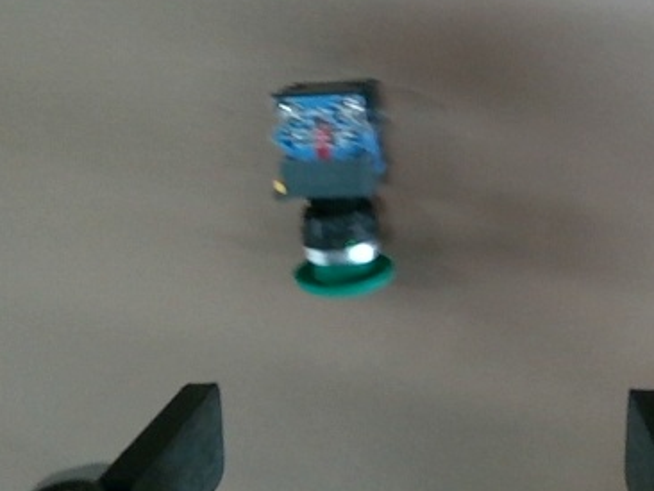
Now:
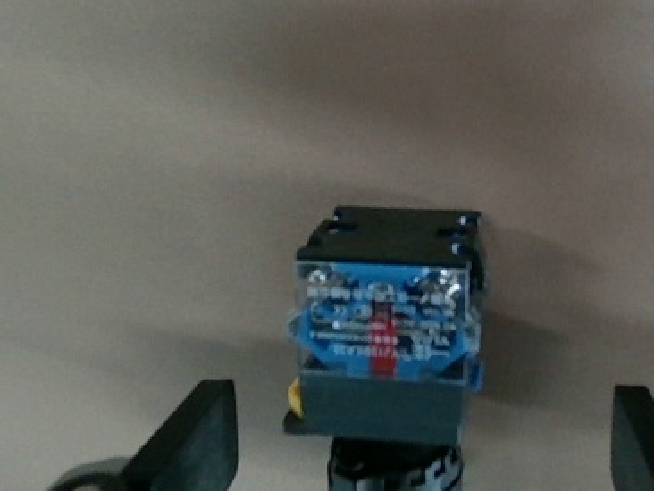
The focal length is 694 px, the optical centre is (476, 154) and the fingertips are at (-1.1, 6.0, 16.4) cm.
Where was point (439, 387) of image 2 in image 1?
[355, 163]
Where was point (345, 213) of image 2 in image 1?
[300, 84]
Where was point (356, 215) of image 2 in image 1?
[306, 83]
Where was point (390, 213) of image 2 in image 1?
[325, 82]
